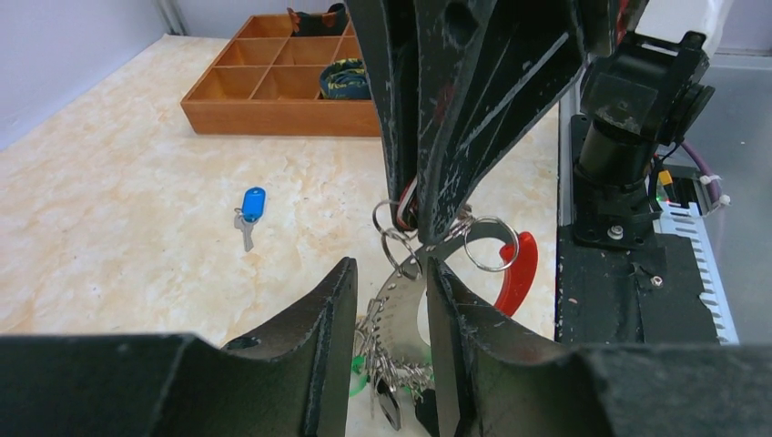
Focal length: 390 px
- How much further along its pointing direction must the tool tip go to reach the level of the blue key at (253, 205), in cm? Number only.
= 19.9
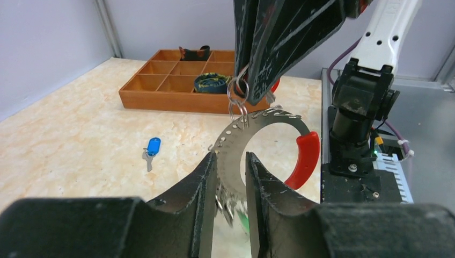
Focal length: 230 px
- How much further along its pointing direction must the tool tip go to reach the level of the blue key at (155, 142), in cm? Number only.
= 19.3
